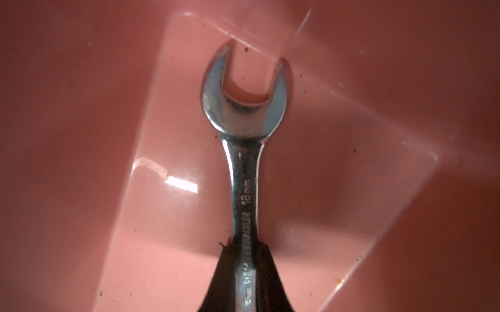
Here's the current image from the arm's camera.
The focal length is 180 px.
the small silver open-end wrench relative to gripper = left: 1 millimeter; up: 67 millimeters; forward: 8 millimeters
